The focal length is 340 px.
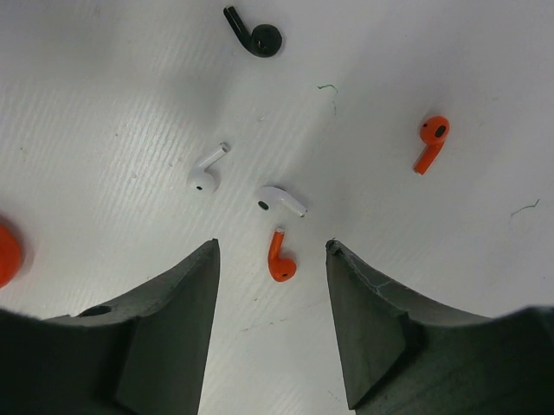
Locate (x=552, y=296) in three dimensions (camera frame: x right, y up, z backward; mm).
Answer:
(176, -56, -213)

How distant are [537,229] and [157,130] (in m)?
0.230

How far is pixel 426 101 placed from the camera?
0.590ft

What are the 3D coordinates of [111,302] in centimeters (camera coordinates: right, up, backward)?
(-4.1, -2.3, -8.2)

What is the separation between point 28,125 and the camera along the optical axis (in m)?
0.190

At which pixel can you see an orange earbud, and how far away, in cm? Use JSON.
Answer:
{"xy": [279, 261], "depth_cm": 20.5}

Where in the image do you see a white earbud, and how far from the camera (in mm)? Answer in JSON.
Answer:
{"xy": [280, 198], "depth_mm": 193}

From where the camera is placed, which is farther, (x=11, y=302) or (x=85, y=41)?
(x=11, y=302)

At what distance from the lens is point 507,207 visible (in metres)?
0.196

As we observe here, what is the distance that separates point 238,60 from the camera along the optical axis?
17.6 centimetres

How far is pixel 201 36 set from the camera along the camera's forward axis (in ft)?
0.568

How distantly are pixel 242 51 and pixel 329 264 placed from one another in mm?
118

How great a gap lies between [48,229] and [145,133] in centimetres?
9.1

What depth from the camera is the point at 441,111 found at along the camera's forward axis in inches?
7.13

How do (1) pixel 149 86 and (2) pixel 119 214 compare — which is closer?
(1) pixel 149 86

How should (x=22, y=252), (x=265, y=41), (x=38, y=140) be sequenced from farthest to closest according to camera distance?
1. (x=22, y=252)
2. (x=38, y=140)
3. (x=265, y=41)

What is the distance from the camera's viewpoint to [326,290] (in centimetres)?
21.7

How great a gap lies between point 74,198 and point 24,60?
7.8 cm

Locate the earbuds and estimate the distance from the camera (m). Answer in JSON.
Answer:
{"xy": [202, 176], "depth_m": 0.187}

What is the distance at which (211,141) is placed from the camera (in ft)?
0.622

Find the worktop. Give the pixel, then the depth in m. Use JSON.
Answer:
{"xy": [450, 277], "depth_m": 0.211}
